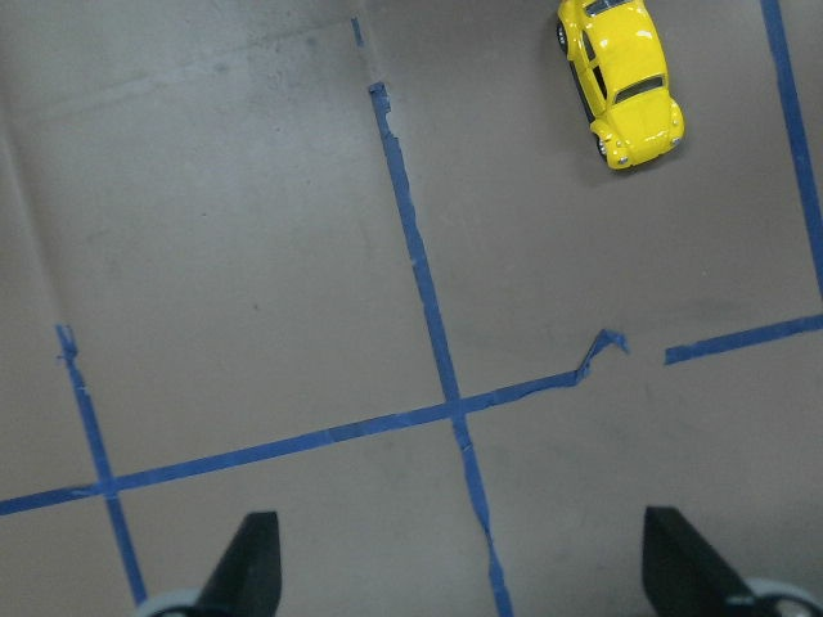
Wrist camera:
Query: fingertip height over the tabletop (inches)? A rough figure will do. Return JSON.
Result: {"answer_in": 9}
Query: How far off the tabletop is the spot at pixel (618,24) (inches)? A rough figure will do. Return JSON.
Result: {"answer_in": 1}
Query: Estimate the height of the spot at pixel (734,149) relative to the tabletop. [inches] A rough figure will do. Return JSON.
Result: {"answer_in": 0}
